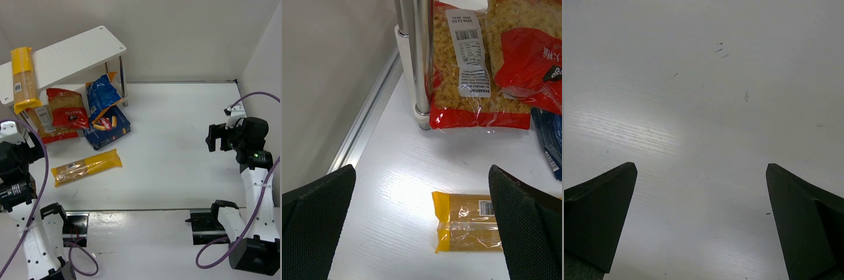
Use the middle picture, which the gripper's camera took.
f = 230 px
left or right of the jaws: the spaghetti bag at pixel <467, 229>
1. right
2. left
1
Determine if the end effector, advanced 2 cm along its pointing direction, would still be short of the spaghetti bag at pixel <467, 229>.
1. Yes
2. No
1
